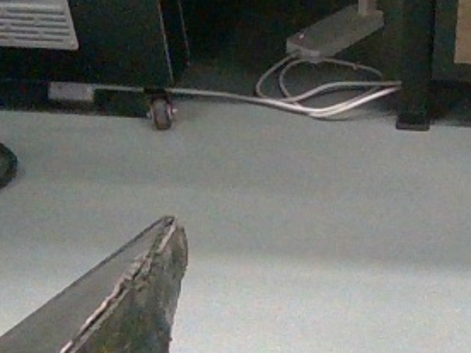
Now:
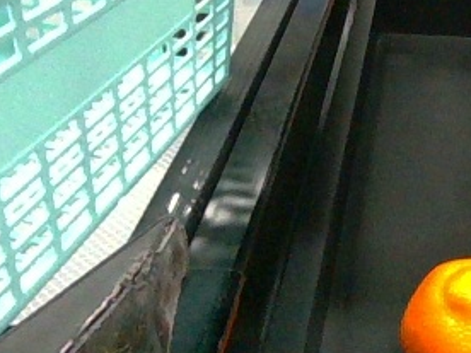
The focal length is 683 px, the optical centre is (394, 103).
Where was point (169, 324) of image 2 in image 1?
on the gripper
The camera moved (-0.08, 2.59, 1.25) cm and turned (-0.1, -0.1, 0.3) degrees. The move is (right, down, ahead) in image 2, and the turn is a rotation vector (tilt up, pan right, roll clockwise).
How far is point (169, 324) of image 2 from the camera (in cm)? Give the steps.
In image 1: it moves with the camera, so can't triangulate
Depth by eye ≈ 9.7 cm
